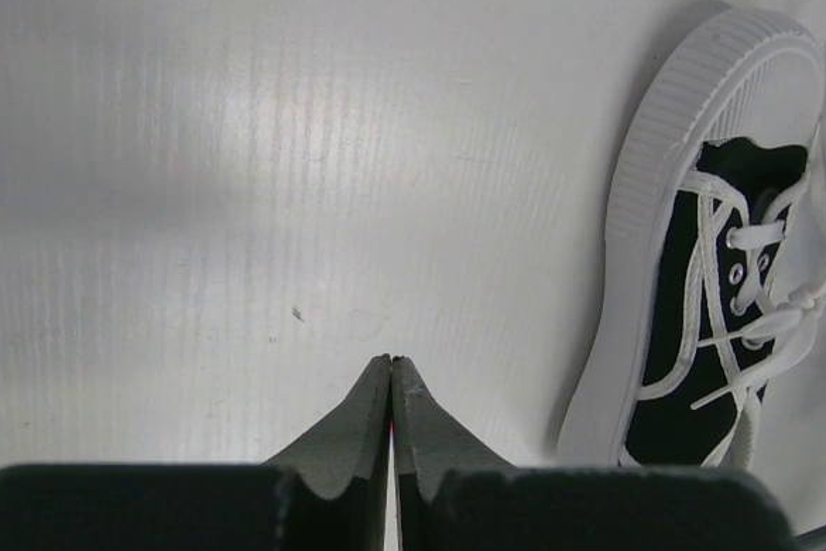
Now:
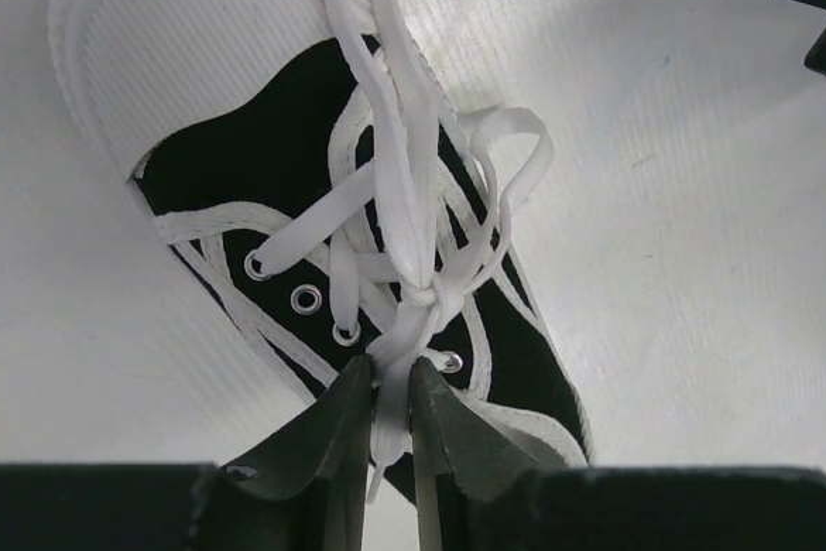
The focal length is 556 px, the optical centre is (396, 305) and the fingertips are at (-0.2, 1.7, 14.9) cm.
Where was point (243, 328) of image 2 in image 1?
[700, 269]
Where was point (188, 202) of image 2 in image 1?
[732, 180]
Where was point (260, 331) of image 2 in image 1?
[704, 277]
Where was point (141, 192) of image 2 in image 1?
[701, 152]
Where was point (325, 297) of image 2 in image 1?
[742, 279]
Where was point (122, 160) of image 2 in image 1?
[716, 129]
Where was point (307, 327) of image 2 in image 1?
[725, 290]
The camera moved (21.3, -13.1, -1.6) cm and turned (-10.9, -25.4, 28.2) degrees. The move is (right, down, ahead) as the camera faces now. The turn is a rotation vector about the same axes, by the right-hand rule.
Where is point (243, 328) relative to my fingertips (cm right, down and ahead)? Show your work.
Match in image 1: (700, 269)
Lens distortion: small
With the camera's turn undone = (700, 269) rotated by (10.9, 25.4, -28.2) degrees = (1064, -187)
Parallax in x = 1064 - 243 = 821 px
Pixels from centre = 1064 - 396 = 668 px
Depth = (focal length * move right - pixels from centre * move ahead) / parallax = (556 * 21.3 - 668 * (-1.6)) / 821 = (11842.8 - (-1068.8)) / 821 = 12911.6 / 821 = 15.7 cm
Right of the camera = (x - centre x) * depth / focal length = (243 - 396) * 15.7 / 556 = -4.3 cm
Down from the camera = (y - centre y) * depth / focal length = (328 - 305) * 15.7 / 556 = 0.6 cm
Offset = (right, down, depth) - fingertips = (-4.3, 0.6, 15.7) - (-0.2, 1.7, 14.9) = (-4.1, -1.1, 0.8) cm
Between the fingers? maybe
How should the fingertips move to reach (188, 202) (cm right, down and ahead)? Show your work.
Match in image 1: (732, 180)
Lens distortion: small
With the camera's turn undone = (732, 180) rotated by (10.9, 25.4, -28.2) degrees = (1075, -369)
Parallax in x = 1075 - 188 = 887 px
Pixels from centre = 1075 - 396 = 679 px
Depth = (focal length * move right - pixels from centre * move ahead) / parallax = (556 * 21.3 - 679 * (-1.6)) / 887 = (11842.8 - (-1086.4)) / 887 = 12929.2 / 887 = 14.6 cm
Right of the camera = (x - centre x) * depth / focal length = (188 - 396) * 14.6 / 556 = -5.5 cm
Down from the camera = (y - centre y) * depth / focal length = (202 - 305) * 14.6 / 556 = -2.7 cm
Offset = (right, down, depth) - fingertips = (-5.5, -2.7, 14.6) - (-0.2, 1.7, 14.9) = (-5.3, -4.4, -0.3) cm
Between the fingers? no
